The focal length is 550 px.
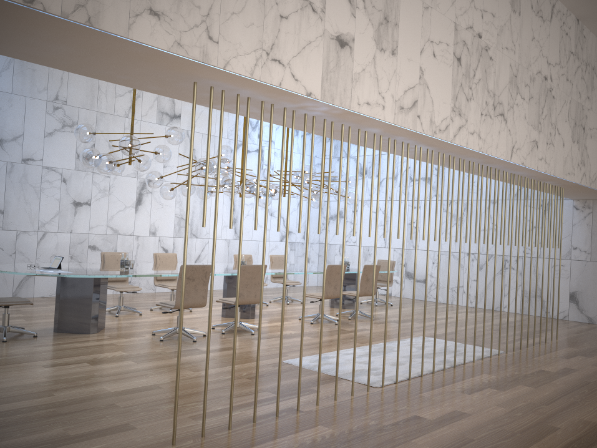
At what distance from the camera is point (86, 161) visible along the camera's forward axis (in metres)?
7.49

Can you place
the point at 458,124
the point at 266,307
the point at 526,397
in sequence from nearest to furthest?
the point at 526,397, the point at 458,124, the point at 266,307

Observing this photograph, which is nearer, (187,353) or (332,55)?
(332,55)

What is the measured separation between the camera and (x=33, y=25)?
118 inches

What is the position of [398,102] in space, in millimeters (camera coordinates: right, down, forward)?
(910, -1106, 5030)

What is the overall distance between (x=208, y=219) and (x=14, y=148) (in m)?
4.60

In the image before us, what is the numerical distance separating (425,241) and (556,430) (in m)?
9.53

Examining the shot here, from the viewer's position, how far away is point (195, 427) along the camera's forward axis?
4077mm

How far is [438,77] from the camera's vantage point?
553cm

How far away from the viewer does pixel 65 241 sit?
430 inches

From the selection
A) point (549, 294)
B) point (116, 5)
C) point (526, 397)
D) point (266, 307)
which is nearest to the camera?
point (116, 5)

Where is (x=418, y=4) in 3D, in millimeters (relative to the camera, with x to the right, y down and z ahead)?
(1144, -2090, 5238)

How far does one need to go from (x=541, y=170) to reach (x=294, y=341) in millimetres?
4096

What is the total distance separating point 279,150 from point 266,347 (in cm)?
870

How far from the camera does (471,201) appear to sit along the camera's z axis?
668cm

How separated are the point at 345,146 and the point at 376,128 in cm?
1062

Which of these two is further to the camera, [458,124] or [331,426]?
[458,124]

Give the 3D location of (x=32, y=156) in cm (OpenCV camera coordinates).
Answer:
(-500, -127, 1043)

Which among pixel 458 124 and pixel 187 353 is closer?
pixel 458 124

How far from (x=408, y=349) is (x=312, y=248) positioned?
29.1 ft

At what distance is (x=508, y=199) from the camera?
1239 centimetres

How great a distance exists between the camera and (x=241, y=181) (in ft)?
31.3

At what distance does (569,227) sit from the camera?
37.6 ft
